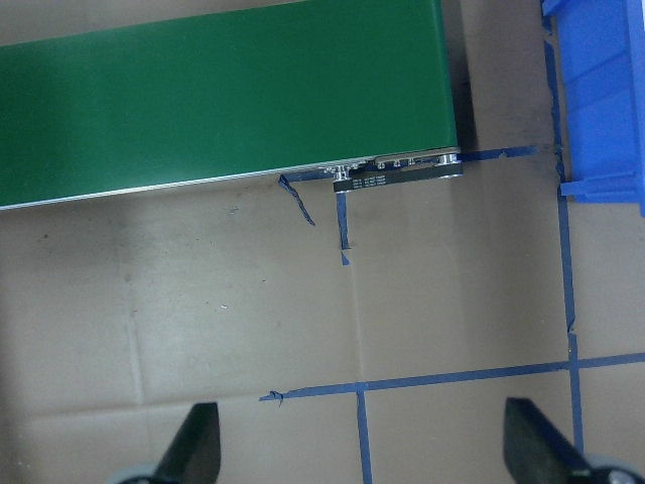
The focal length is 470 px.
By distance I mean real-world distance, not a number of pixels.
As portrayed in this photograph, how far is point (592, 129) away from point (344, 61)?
0.819 feet

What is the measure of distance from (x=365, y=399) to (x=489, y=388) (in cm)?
13.9

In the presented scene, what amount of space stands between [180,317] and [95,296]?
99mm

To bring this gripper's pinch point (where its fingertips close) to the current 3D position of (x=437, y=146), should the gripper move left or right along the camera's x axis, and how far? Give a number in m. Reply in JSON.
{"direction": "right", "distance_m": 0.093}

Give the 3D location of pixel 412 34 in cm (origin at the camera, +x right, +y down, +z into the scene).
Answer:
(8.1, -19.2, 43.4)

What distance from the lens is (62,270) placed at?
20.59 inches

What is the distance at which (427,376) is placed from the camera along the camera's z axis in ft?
1.721

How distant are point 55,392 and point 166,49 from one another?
1.303 ft

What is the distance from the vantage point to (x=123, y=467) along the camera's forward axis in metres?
0.537

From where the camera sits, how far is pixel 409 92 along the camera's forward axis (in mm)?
436

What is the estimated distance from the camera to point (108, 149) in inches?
17.46

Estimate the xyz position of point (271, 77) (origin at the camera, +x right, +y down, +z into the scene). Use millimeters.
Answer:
(-50, -154, 438)

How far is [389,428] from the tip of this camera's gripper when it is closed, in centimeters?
40.4

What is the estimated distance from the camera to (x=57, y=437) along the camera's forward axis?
536 mm

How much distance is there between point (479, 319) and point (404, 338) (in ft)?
0.279

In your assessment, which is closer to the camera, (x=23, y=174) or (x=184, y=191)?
(x=23, y=174)

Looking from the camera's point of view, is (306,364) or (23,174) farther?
(306,364)

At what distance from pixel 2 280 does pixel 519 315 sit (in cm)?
57.9

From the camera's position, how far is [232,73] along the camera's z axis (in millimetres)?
439

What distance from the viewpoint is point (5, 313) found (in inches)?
20.76

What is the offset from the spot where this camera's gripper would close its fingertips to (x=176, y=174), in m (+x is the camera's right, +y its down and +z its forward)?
(-0.151, -0.121, 0.282)

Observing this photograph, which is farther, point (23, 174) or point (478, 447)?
point (478, 447)

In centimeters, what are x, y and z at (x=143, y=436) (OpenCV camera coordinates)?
(-20.7, 22.2, 53.4)

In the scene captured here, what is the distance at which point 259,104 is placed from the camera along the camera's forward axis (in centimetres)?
44.0

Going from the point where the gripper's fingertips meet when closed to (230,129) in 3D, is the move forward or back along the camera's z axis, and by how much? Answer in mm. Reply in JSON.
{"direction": "forward", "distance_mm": 281}
